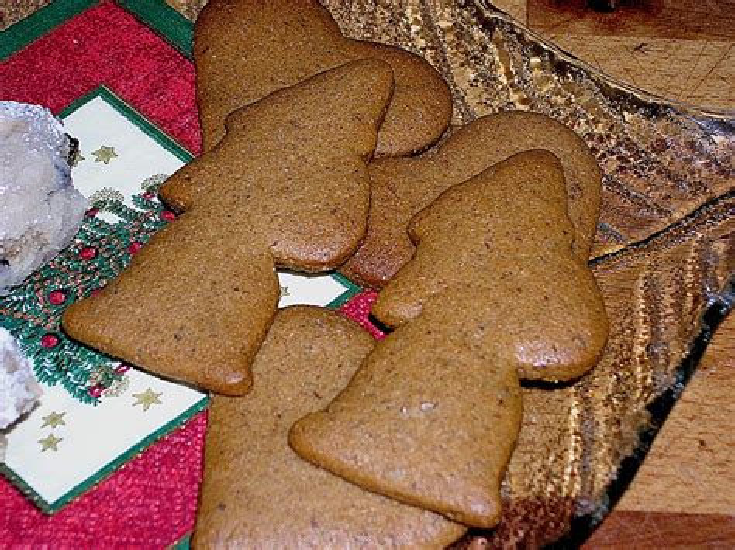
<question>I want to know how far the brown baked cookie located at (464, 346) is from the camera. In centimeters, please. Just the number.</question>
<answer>35</answer>
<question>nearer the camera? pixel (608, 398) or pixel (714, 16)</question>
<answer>pixel (608, 398)</answer>
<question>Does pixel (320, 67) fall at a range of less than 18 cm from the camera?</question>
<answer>nope</answer>
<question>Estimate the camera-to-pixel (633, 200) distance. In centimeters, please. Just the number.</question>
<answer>40</answer>
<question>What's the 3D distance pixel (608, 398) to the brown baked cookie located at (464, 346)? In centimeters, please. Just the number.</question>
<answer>4</answer>
